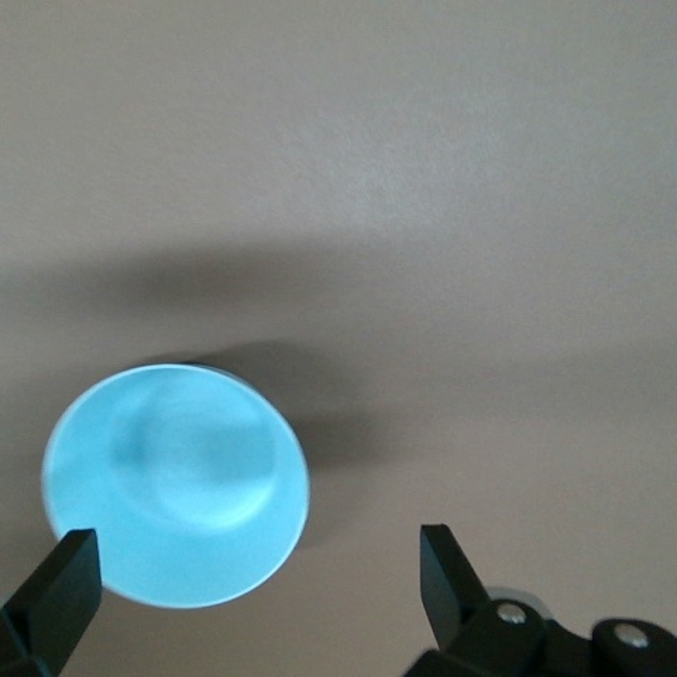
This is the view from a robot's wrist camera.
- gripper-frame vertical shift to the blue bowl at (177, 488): Down: 0.038 m
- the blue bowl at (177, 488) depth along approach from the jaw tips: 0.135 m
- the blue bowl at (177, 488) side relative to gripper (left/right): Left
